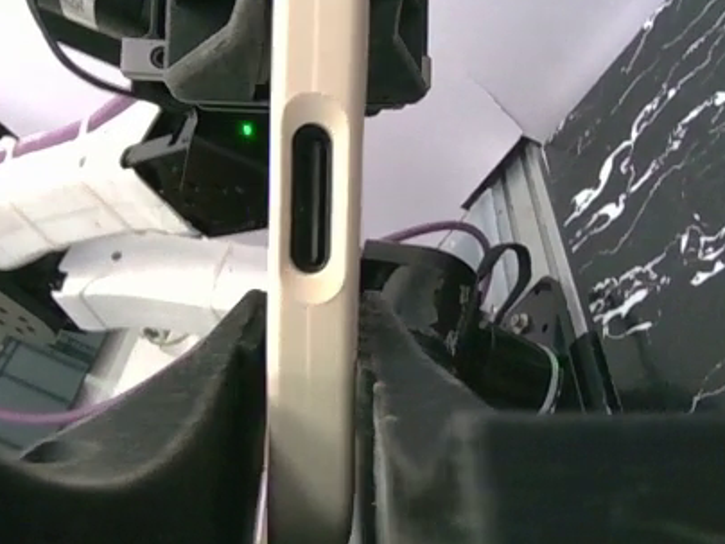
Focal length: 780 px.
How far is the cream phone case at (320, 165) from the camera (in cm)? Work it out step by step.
Real size ≈ 1.1 cm
Endpoints: (271, 164), (359, 167)
Size in the image = √((359 - 271)² + (167 - 164)²) = 88 px
Depth = focal length × real size / size in the image = 780 × 1.1 / 88 = 9.8 cm
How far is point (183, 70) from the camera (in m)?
0.173
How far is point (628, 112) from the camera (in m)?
0.578
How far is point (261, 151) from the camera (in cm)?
31.6
